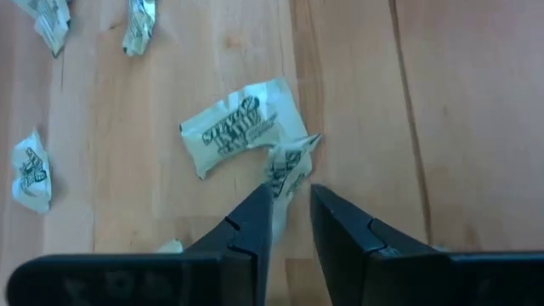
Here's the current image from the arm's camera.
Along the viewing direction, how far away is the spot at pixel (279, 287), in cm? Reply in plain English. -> The spot at pixel (279, 287) sits 12.0 centimeters from the camera.
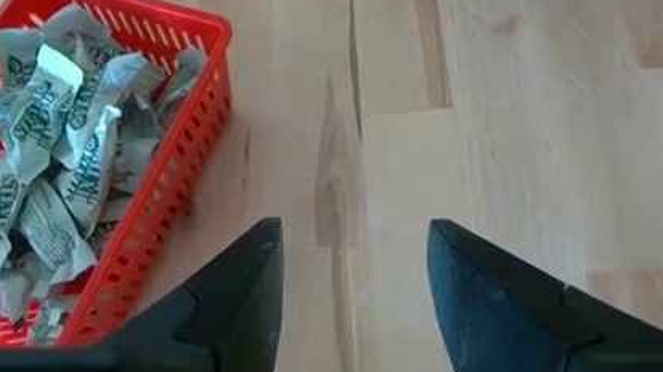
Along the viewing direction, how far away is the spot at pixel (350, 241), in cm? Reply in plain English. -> The spot at pixel (350, 241) sits 23.1 centimeters from the camera.
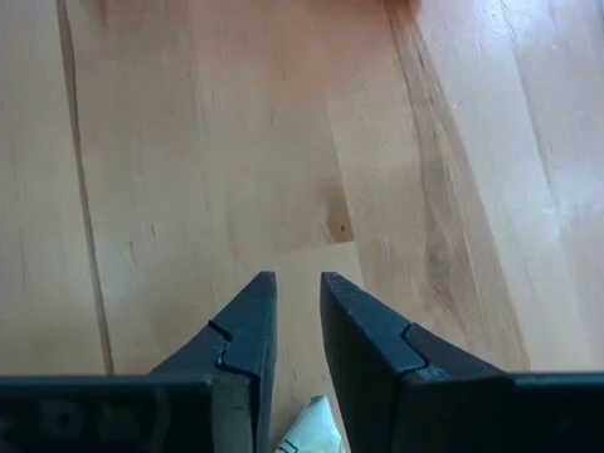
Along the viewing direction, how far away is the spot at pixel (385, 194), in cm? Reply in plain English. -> The spot at pixel (385, 194) sits 15.3 centimeters from the camera.
